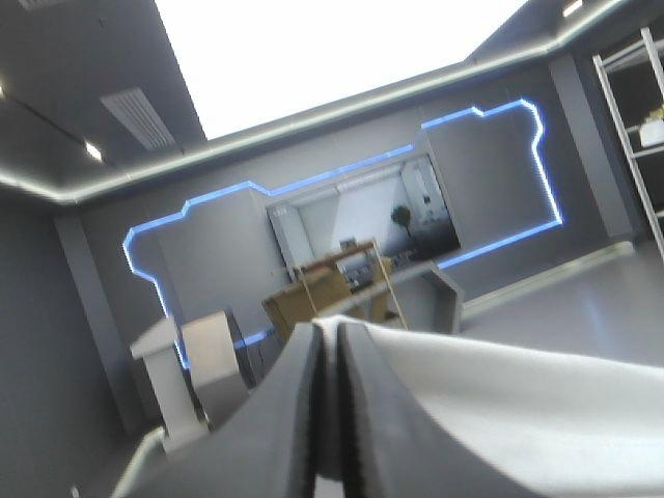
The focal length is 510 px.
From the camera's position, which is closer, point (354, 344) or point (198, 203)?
point (354, 344)

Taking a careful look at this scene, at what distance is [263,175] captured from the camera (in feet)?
20.20

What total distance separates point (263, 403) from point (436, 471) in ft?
0.10

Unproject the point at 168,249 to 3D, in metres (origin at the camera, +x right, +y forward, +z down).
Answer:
(-1.893, 6.119, 0.310)

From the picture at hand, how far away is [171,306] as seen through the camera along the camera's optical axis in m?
6.02

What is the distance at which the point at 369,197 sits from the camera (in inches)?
234.16

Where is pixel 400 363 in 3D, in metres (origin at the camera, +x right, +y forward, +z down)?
(0.018, 0.123, 0.034)

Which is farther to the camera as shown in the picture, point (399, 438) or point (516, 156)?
point (516, 156)

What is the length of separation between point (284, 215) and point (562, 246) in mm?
3183

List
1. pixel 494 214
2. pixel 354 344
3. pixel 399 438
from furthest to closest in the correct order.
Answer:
pixel 494 214, pixel 354 344, pixel 399 438

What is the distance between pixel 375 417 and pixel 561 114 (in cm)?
679.9

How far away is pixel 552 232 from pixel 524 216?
356 millimetres

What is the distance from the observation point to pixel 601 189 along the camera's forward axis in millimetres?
5987

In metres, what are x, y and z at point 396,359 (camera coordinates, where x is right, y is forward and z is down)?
(0.016, 0.123, 0.033)

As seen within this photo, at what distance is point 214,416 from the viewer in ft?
17.83

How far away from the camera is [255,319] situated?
5950mm

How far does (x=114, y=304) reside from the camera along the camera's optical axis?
5995mm

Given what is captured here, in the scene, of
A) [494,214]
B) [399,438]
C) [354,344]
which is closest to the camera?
[399,438]

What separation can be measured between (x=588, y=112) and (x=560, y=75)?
561 mm

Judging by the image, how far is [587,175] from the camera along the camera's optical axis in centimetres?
603.9

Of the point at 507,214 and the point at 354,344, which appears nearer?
the point at 354,344

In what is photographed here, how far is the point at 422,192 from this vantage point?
581.4 centimetres

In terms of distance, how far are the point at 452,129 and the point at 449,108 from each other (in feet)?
0.89
